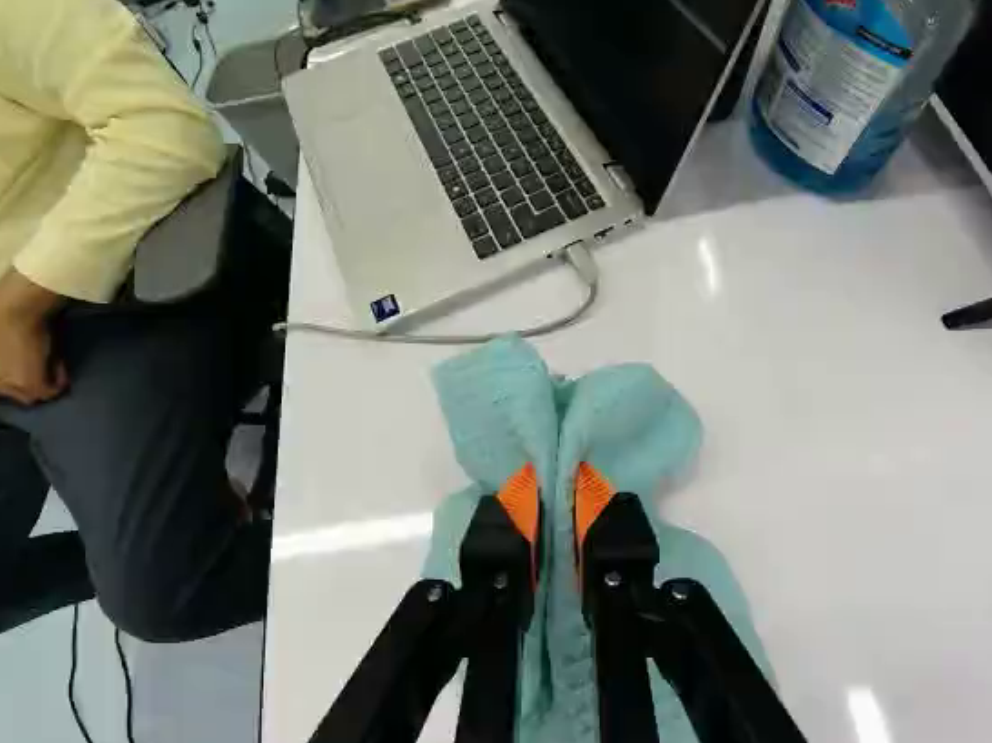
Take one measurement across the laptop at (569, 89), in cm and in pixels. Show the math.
Actual size: about 32.7 cm
Edge pixels: (321, 199), (766, 3)
Apparent size = sqrt((766 - 321)^2 + (199 - 3)^2) = 486 px
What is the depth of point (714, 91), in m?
0.25
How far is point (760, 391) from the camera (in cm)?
27.4
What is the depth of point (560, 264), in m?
0.32
